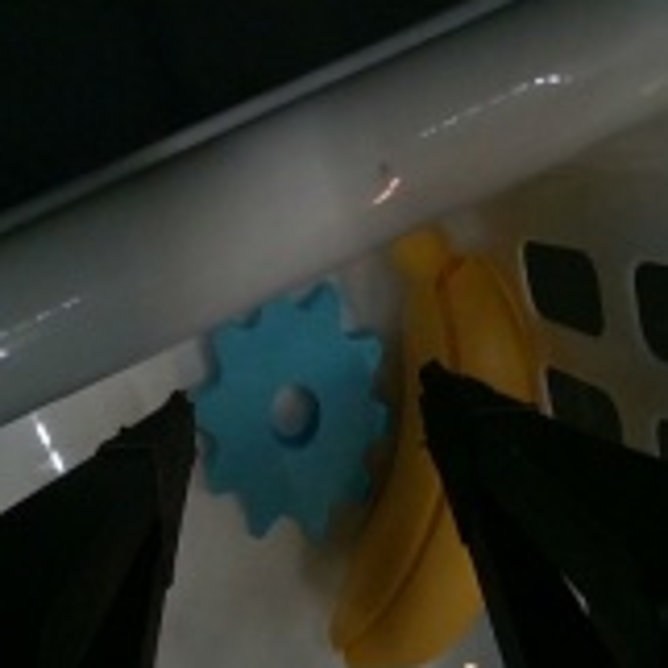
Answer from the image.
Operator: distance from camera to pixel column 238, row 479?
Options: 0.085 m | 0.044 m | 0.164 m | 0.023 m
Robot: 0.164 m
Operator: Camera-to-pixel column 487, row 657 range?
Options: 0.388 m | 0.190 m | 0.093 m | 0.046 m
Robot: 0.190 m
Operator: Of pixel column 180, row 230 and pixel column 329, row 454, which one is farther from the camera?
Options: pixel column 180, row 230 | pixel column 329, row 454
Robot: pixel column 329, row 454
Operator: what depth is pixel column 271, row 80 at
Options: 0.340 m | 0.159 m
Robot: 0.159 m
